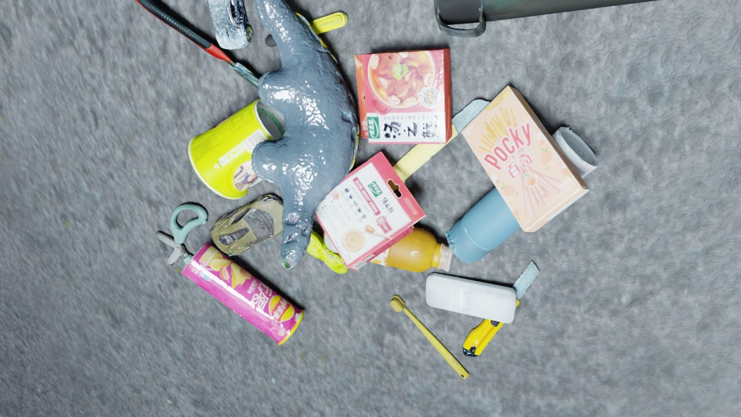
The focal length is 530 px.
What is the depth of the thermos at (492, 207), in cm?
68.5
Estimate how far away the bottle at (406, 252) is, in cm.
77.7
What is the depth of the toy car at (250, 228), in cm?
87.1
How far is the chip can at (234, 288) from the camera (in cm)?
91.6
